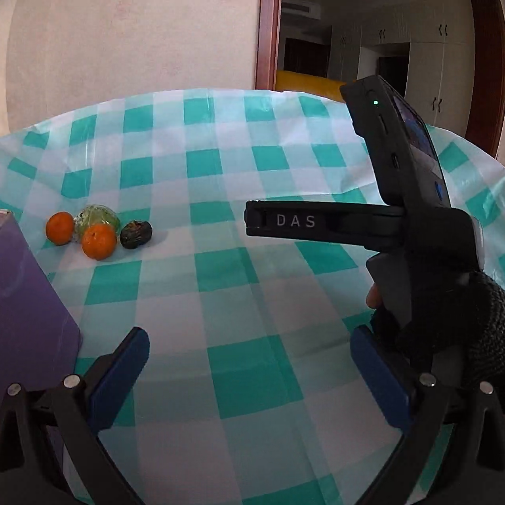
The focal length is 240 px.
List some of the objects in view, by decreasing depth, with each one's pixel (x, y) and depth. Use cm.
green plastic-wrapped item: [91, 215]; 25.4 cm
dark dried fruit: [136, 233]; 25.2 cm
orange fruit: [59, 228]; 24.3 cm
orange fruit: [99, 241]; 22.5 cm

